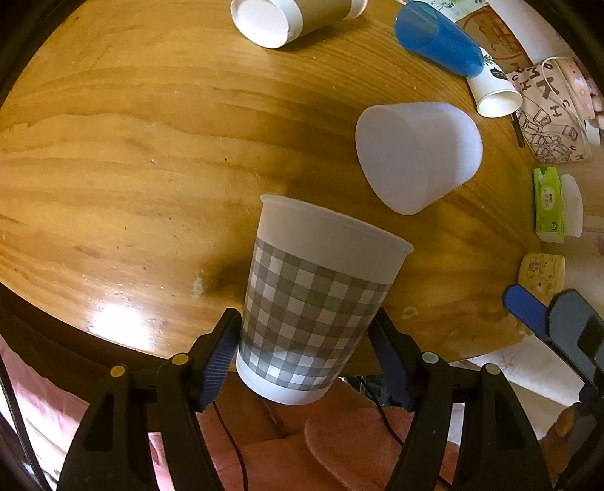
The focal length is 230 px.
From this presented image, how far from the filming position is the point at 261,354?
0.279 feet

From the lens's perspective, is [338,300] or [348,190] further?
[348,190]

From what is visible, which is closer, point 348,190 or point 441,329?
point 348,190

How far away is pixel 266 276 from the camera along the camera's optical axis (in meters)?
0.079

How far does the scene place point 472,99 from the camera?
18.7 cm

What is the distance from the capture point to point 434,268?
0.174 meters

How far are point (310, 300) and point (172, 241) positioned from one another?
9.0cm

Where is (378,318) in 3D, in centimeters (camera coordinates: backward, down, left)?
(-9.4, 2.8, -3.3)

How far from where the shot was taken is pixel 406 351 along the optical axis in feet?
0.249

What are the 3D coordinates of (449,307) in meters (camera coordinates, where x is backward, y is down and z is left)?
(-0.187, 0.053, -0.142)

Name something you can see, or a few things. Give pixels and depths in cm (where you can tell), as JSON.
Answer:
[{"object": "wooden table", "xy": [113, 170], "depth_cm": 9.9}, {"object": "tissue pack", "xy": [549, 204]}, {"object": "grey-checked paper cup", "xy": [313, 302], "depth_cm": 7.1}]

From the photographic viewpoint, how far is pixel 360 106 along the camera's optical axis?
142mm

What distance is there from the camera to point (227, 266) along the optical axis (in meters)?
0.126

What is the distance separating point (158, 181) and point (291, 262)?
0.322ft

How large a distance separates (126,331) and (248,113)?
0.156m

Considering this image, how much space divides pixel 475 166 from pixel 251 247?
16.6 cm

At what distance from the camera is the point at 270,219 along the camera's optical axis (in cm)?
7.8
